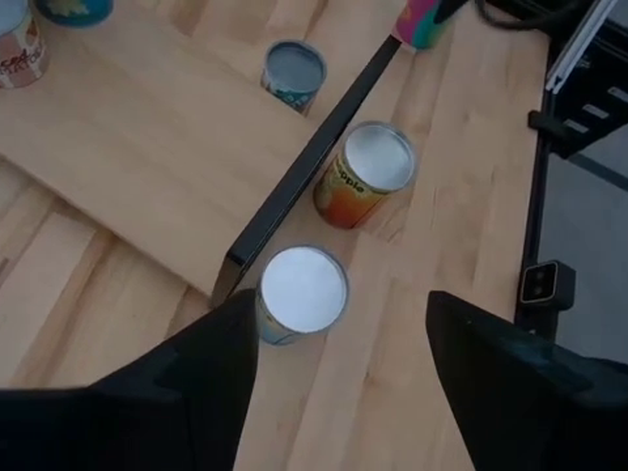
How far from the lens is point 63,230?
36.5 centimetres

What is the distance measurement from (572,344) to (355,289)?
144.0 cm

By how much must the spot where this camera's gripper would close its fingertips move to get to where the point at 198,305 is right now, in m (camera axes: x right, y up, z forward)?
(-0.113, -0.042, 0.268)

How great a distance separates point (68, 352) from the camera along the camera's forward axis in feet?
1.10

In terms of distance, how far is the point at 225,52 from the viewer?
1.558 feet

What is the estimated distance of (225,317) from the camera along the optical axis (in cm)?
8.6

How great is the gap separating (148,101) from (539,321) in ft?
1.46

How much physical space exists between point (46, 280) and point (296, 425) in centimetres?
24.6

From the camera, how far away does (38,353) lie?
1.085 feet

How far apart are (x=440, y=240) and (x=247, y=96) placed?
257mm

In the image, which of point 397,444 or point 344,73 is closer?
point 397,444

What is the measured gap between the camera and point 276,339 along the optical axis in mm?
359

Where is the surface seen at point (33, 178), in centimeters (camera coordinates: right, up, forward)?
(-23.0, 4.7, 34.3)

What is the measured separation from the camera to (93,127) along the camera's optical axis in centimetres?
36.1

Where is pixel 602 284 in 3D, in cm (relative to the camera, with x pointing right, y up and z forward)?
(112.2, -19.1, 164.2)

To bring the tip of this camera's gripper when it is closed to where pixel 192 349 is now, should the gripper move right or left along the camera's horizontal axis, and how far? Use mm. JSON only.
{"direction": "left", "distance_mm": 29}

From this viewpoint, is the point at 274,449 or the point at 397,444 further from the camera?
the point at 397,444

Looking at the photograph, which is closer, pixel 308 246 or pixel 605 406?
pixel 605 406

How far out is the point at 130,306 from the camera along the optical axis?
0.36m

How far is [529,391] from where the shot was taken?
0.07m

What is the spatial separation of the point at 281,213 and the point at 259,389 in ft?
0.64

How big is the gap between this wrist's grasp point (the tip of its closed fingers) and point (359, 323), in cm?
31.7

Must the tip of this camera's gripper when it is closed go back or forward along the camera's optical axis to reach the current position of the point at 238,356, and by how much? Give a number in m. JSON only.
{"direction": "back", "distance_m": 0.026}

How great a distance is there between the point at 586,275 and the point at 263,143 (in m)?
1.67

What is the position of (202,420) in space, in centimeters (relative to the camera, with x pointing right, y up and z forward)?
(-1.7, -2.9, 6.5)

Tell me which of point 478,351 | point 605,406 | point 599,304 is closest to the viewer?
point 605,406

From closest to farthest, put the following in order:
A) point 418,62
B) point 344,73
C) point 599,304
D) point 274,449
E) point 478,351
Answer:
point 478,351
point 274,449
point 344,73
point 418,62
point 599,304
